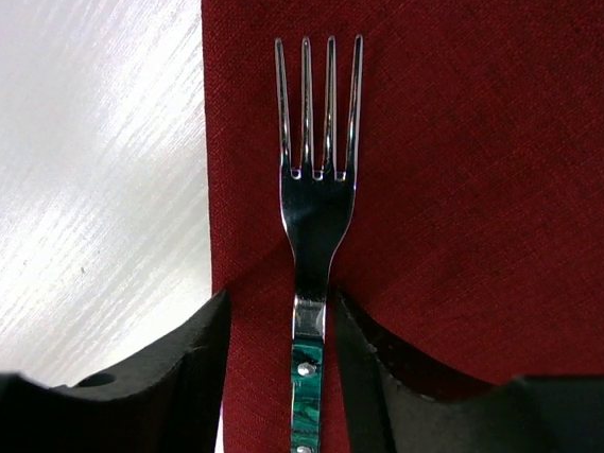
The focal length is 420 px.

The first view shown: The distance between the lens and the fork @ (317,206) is 13.4 cm.
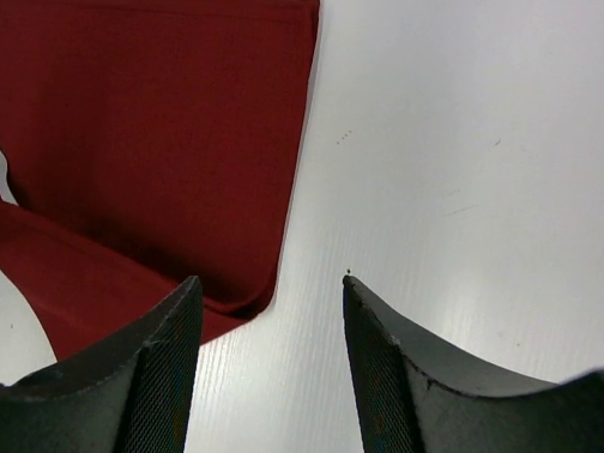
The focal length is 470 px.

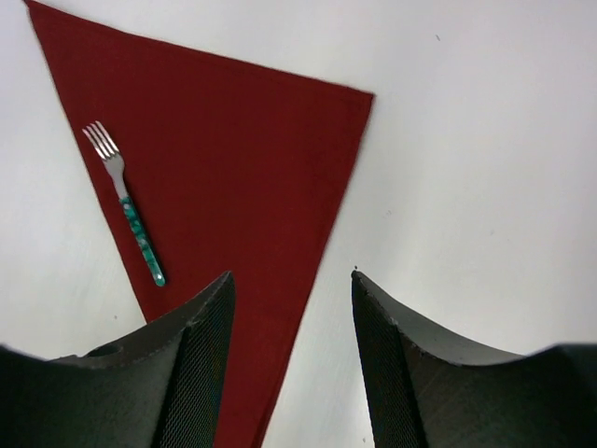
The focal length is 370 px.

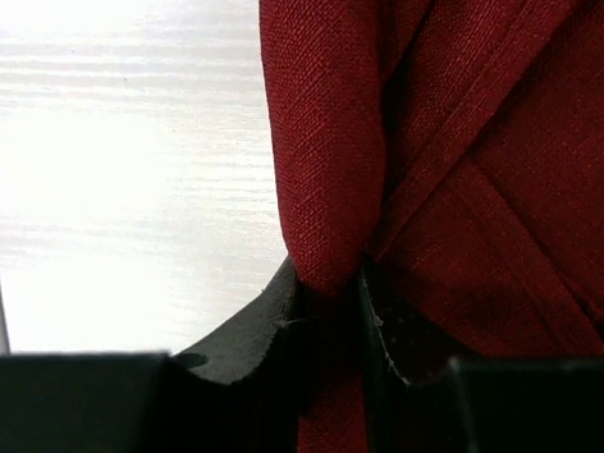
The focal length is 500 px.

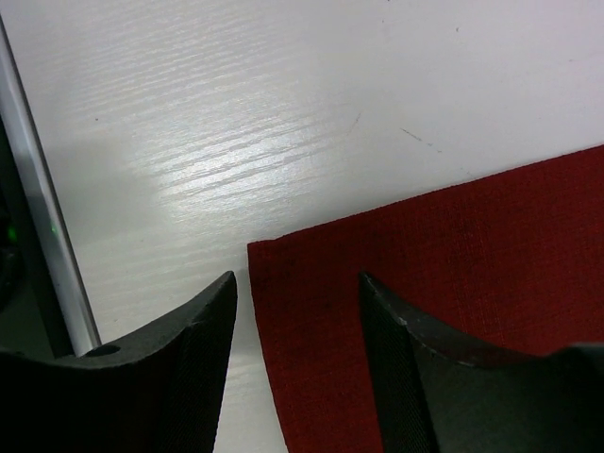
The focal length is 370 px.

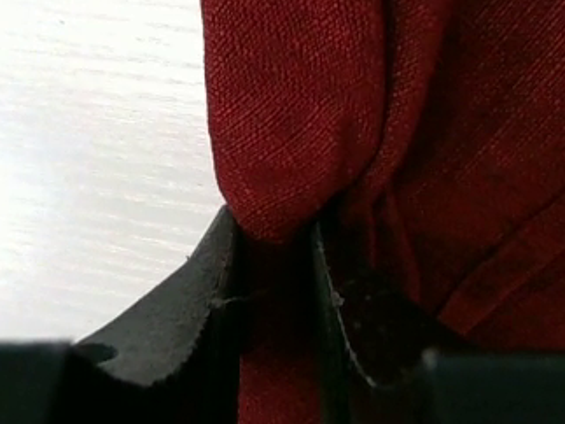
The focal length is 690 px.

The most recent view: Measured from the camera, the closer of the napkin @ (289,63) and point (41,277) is the napkin @ (289,63).
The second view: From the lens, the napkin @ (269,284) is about 36.1 cm away.
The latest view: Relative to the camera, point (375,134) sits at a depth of 11.7 cm.
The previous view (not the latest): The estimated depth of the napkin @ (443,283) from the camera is 15.2 cm.
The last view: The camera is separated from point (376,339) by 8.6 cm.
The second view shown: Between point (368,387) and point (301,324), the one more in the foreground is point (368,387).
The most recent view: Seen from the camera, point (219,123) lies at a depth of 12.0 cm.
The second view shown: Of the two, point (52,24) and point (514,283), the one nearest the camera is point (514,283).
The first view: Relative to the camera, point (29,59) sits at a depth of 12.8 cm.
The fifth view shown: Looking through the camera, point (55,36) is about 14.3 cm away.
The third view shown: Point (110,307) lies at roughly 43.9 cm from the camera.
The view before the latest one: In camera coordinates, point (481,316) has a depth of 15.3 cm.
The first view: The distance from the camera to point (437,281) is 14.9 cm.
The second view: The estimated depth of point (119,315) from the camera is 37.8 cm.
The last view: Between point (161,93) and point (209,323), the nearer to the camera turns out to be point (209,323).
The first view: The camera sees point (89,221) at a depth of 15.6 cm.
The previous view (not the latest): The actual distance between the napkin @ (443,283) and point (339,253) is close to 4.5 cm.
